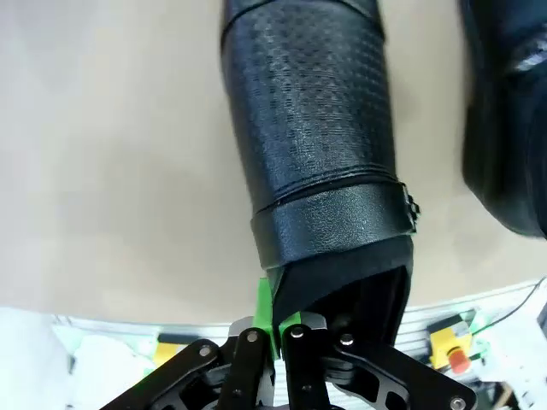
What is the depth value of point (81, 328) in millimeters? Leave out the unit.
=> 479
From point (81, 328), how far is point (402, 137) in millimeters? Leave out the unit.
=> 601
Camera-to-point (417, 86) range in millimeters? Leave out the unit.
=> 178
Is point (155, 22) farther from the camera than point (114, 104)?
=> no
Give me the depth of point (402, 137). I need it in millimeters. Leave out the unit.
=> 196
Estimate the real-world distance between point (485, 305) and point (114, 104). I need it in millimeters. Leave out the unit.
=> 656
